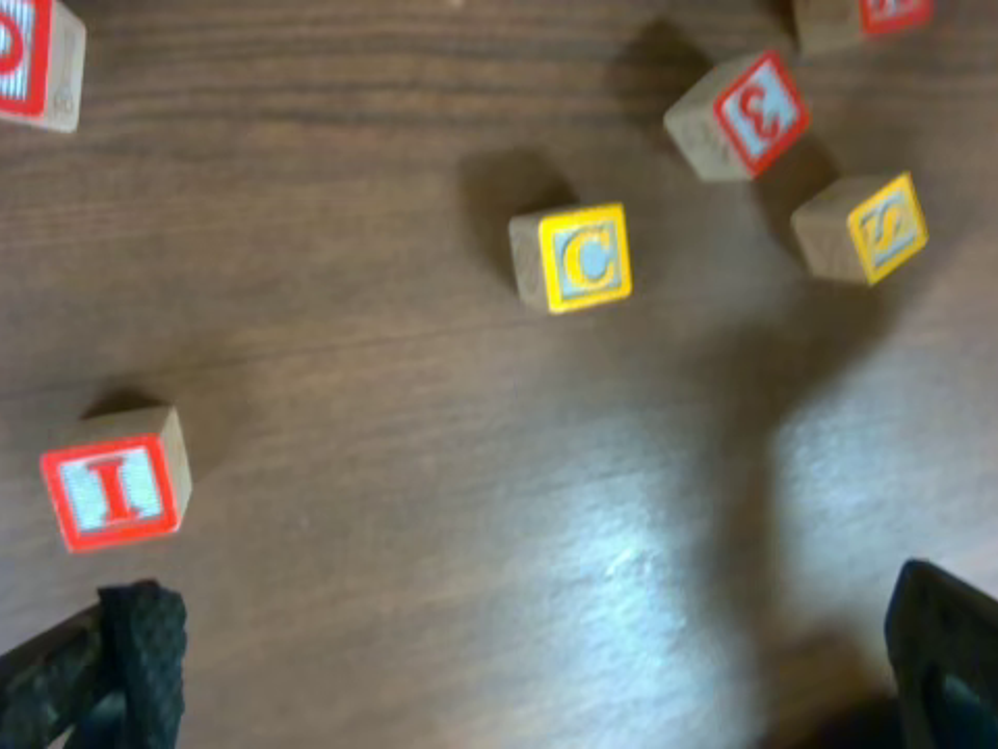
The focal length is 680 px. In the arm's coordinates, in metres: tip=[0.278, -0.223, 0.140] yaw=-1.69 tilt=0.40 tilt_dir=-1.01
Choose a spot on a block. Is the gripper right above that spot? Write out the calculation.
Block: pixel (119, 467)
Spot straight below the gripper: (377, 383)
Error right in the image ~ -0.076 m
Error up in the image ~ -0.013 m
Image right, in the arm's axes = (cos(yaw), sin(yaw)) = (cos(-1.69), sin(-1.69)) = (-0.119, -0.993)
Image up, in the arm's axes = (-sin(yaw), cos(yaw)) = (0.993, -0.119)
Move = error right * image right + error up * image up = -0.076 * (-0.119, -0.993) + (-0.013) * (0.993, -0.119) = (-0.004, 0.077) m
Goal = tip + move = (0.278, -0.223) + (-0.004, 0.077) = (0.274, -0.146) m
Length of the move = sqrt((-0.004)**2 + 0.077**2) = 0.077 m
Lined up (within 0.02 m)? 0.077 >= 0.02, so no
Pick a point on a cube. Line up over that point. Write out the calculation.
Cube: pixel (570, 240)
Spot straight below the gripper: (377, 383)
Error right in the image ~ 0.058 m
Error up in the image ~ 0.050 m
Image right, in the arm's axes = (cos(yaw), sin(yaw)) = (cos(-1.69), sin(-1.69)) = (-0.119, -0.993)
Image up, in the arm's axes = (-sin(yaw), cos(yaw)) = (0.993, -0.119)
Move = error right * image right + error up * image up = 0.058 * (-0.119, -0.993) + 0.050 * (0.993, -0.119) = (0.043, -0.064) m
Goal = tip + move = (0.278, -0.223) + (0.043, -0.064) = (0.321, -0.287) m
Length of the move = sqrt(0.043**2 + (-0.064)**2) = 0.077 m
Lined up already (within 0.02 m)? 0.077 >= 0.02, so no
